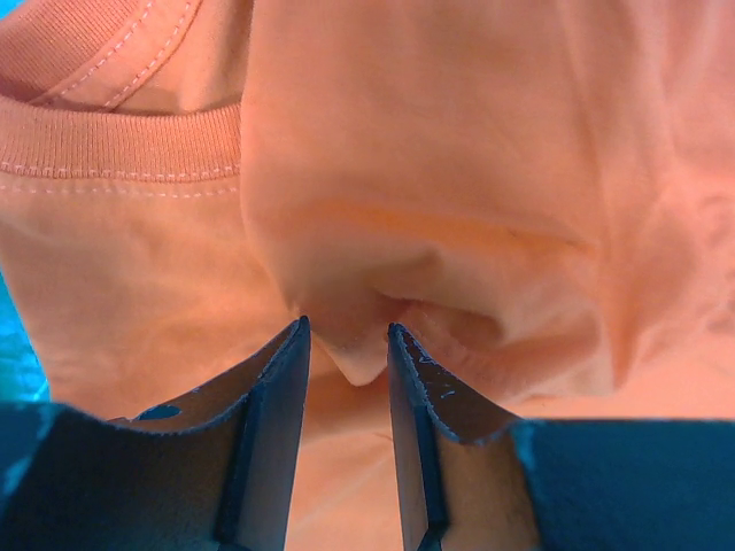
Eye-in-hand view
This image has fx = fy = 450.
Of the surface at [535, 62] and the surface at [732, 347], the one sitting further away is the surface at [732, 347].
Looking through the camera, the ribbed collar at [115, 144] is about 12.7 cm away.
A string stretched from the surface at [139, 168] to the surface at [221, 48] would measure 4.2 cm.
The camera depth at the surface at [139, 168] is 13.0 cm.
Looking through the camera, the surface at [176, 534] is about 5.7 cm away.
